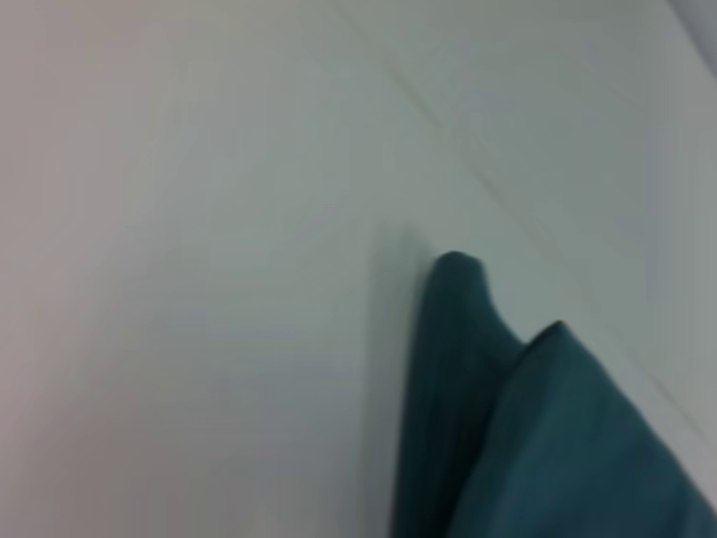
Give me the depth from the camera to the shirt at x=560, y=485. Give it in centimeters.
24.4

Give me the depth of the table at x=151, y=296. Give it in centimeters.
18.1

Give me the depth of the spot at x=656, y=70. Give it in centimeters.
66.6

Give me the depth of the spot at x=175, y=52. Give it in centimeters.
21.9

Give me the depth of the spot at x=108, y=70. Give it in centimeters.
19.8

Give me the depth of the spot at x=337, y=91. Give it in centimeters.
27.5

